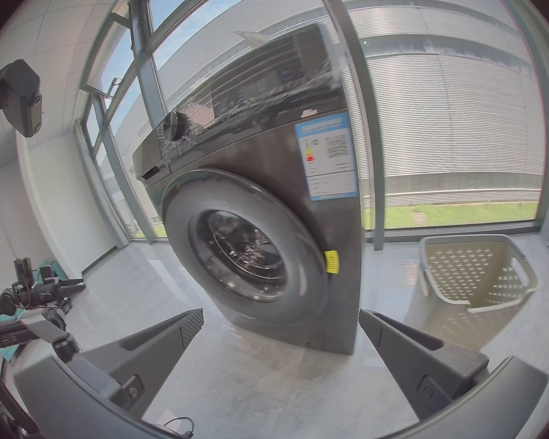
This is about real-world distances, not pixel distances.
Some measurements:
range the point at (157,311) to the point at (152,112): 61.4 inches
range the point at (407,127) to the point at (353,328): 36.6 inches
range the point at (131,265) to the point at (351,345): 100.9 inches
the point at (152,112) camera range: 41.9 inches
which nearer the point at (353,328) or the point at (157,311): The point at (353,328)
